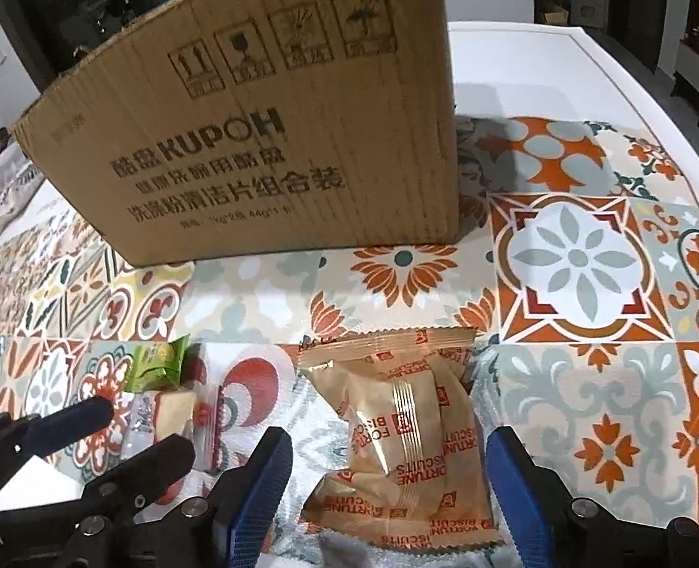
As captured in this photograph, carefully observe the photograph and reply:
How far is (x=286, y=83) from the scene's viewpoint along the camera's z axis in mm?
121

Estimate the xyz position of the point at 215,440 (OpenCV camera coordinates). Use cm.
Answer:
(-6.5, 7.2, 16.0)

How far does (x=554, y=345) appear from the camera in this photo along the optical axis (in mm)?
144

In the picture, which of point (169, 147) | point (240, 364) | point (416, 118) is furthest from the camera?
point (240, 364)

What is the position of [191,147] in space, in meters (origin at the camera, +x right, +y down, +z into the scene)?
(-0.071, -0.062, 0.151)

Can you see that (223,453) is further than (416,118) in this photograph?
Yes

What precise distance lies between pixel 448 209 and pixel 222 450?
15.3 cm

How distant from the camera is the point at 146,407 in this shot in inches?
6.73

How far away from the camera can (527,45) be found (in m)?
0.34

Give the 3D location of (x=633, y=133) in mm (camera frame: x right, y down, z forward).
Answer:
(212, -126, 214)

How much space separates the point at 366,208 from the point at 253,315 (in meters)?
0.08

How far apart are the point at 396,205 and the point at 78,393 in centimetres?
23.9

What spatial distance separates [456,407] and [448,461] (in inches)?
0.73

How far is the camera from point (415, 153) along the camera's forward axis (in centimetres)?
14.2

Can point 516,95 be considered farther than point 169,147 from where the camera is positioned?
Yes

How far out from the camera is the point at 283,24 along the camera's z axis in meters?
0.10

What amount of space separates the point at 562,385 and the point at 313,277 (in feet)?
0.44

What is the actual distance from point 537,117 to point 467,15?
1072 mm

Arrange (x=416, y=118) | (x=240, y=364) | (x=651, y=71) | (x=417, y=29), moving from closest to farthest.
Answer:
(x=417, y=29)
(x=416, y=118)
(x=240, y=364)
(x=651, y=71)

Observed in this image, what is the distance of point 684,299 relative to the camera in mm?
135

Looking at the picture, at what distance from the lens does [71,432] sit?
142 mm

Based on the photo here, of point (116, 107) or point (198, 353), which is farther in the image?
point (198, 353)

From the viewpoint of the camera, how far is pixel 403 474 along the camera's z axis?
0.10 meters
